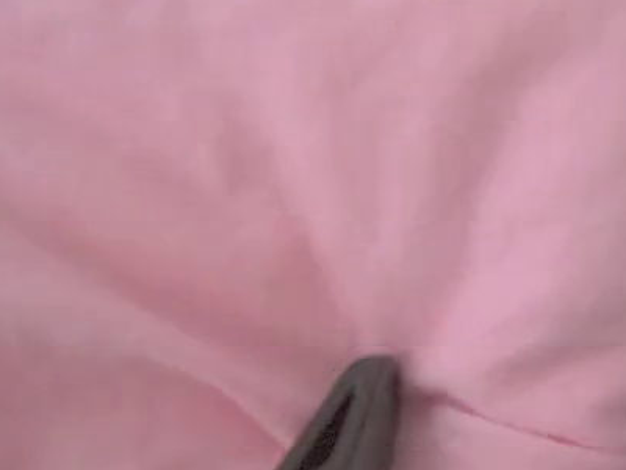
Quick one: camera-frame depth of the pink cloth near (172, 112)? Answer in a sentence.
The pink cloth near (172, 112) sits about 13.9 centimetres away.

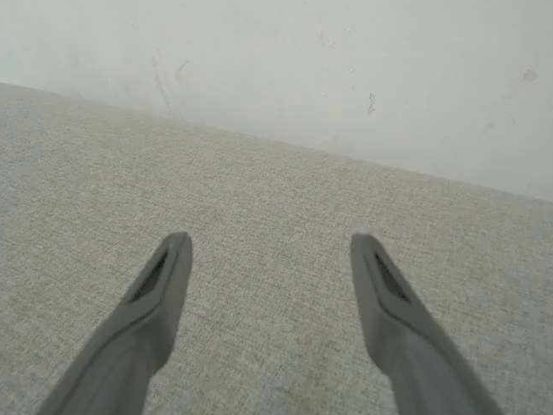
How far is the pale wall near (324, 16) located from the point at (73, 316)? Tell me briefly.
33.1 centimetres

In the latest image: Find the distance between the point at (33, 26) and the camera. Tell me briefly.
Close to 56.6 centimetres.

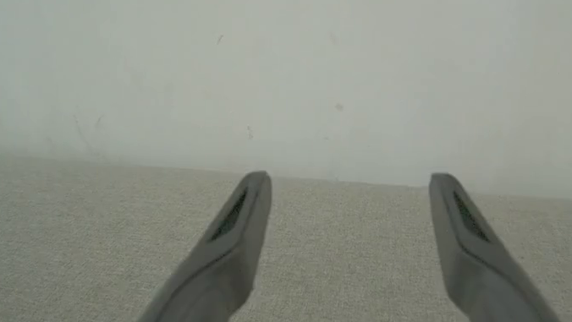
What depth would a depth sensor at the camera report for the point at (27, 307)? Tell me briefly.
29.9 centimetres.

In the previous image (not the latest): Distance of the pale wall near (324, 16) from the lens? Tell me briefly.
Around 37.9 centimetres.

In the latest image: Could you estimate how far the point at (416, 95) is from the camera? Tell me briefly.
50.6 centimetres.

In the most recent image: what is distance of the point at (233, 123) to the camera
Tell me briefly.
59.8 centimetres, roughly.

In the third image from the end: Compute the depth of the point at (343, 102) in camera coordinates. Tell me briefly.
Estimated at 12.3 centimetres.

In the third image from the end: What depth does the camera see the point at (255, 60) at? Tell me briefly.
Estimated at 13.3 centimetres.

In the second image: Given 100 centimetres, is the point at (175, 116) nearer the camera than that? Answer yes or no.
Yes.

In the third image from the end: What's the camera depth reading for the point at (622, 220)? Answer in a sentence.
The depth is 9.8 centimetres.

